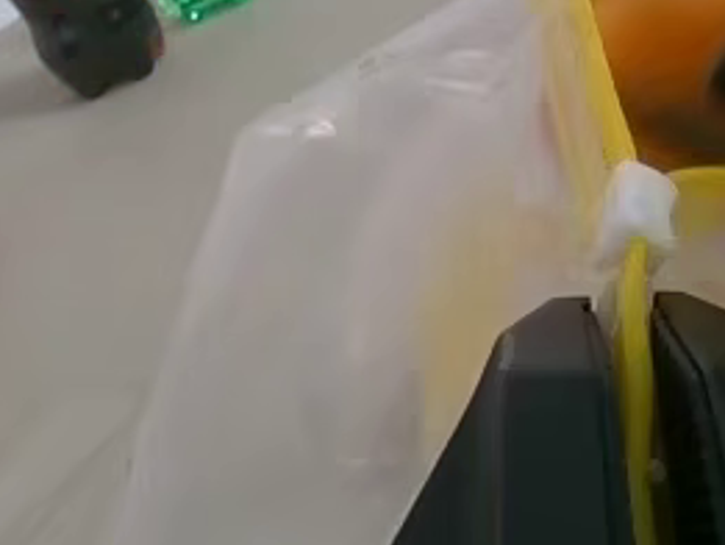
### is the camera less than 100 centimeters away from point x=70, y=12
yes

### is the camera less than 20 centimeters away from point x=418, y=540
yes

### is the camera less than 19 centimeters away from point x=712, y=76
yes

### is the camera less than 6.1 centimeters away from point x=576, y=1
no

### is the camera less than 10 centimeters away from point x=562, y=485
yes

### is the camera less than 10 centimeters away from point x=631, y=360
yes

